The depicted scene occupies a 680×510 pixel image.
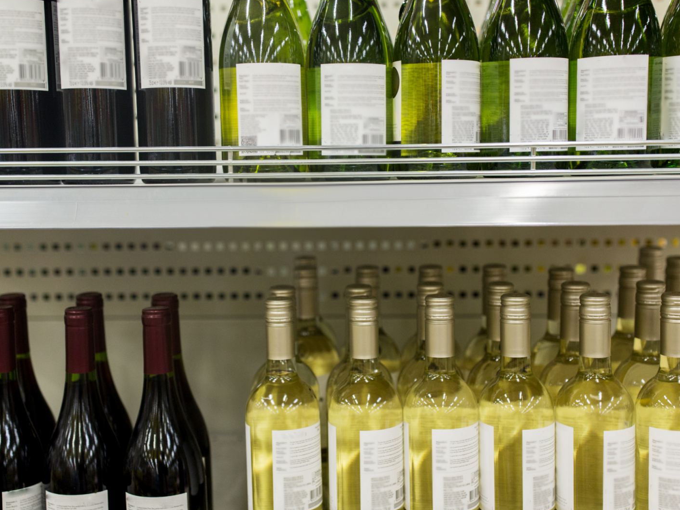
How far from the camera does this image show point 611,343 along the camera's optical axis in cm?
108

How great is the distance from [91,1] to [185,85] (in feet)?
0.49

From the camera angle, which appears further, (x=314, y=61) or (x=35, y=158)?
(x=314, y=61)

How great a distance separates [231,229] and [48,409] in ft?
1.56

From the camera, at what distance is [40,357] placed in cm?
130

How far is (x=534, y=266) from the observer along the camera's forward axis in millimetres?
1265

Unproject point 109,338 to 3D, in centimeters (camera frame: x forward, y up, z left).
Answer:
(130, -17, 46)

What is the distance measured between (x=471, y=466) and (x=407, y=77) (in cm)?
53

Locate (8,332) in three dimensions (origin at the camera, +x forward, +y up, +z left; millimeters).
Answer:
(898, -107, 453)

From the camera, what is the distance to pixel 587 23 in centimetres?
104

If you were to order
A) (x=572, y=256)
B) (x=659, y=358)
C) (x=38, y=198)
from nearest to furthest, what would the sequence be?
(x=38, y=198), (x=659, y=358), (x=572, y=256)

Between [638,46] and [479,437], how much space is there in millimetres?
638

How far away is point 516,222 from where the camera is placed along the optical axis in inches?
29.1

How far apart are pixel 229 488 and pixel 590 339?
0.69m

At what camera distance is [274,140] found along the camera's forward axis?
2.69 ft

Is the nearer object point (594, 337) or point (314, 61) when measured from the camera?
point (594, 337)

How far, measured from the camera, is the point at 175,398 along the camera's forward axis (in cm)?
105

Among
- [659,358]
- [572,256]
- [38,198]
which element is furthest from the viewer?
[572,256]

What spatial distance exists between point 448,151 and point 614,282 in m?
0.55

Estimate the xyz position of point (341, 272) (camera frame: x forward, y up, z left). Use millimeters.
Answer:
(1285, -34, -4)

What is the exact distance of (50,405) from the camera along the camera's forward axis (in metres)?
1.31

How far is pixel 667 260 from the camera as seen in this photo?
1.09 metres
